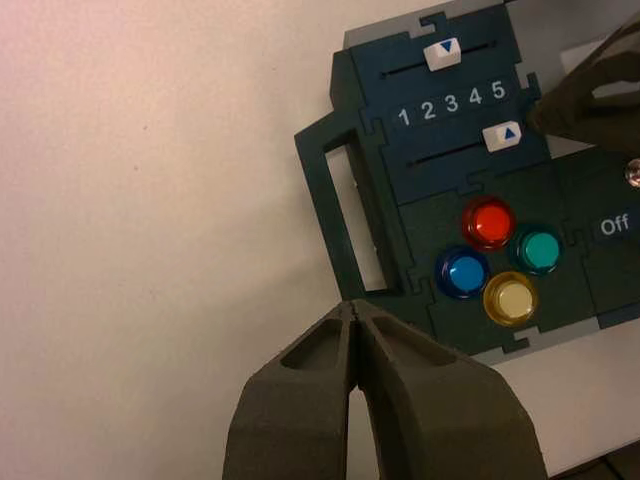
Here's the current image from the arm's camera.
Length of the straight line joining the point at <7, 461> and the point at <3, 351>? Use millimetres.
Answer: about 88 millimetres
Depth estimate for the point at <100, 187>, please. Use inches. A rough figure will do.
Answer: about 13 inches
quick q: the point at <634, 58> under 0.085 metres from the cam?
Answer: no
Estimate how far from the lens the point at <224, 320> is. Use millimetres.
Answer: about 343 millimetres
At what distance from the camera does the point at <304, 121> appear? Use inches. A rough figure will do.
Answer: about 13 inches
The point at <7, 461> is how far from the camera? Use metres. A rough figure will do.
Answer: about 0.34 metres
